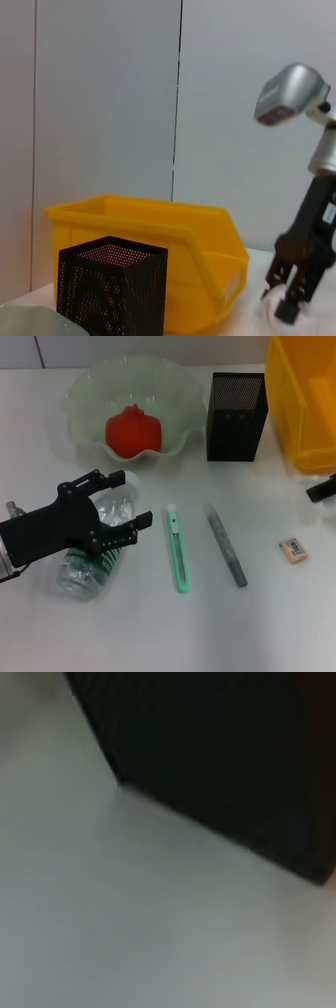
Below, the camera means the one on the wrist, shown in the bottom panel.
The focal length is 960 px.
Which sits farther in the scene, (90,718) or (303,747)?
(90,718)

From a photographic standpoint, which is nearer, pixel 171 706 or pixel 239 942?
pixel 171 706

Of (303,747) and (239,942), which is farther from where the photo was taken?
(239,942)

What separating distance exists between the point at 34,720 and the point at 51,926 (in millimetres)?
71

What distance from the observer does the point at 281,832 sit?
0.822ft

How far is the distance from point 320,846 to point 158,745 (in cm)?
4.9

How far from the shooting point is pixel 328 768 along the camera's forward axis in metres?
0.22

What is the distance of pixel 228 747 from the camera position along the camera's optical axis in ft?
0.73

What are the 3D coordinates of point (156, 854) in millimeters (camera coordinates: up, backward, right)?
(-4, -281, -3)

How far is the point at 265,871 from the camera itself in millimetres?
272

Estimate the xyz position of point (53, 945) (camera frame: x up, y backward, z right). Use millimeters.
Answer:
(-30, -274, -33)

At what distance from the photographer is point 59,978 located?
0.883ft

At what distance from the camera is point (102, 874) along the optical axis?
0.28 meters

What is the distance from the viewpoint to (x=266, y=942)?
0.26 metres

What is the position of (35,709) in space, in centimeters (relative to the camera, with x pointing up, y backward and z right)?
(4.2, -31.0, -4.2)

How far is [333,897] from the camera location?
26.5 centimetres

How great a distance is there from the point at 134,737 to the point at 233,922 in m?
0.06

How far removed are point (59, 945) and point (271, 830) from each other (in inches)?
2.74

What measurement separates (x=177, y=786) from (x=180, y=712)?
1.72 inches

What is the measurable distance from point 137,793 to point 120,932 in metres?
0.04

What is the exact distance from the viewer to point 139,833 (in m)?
0.28
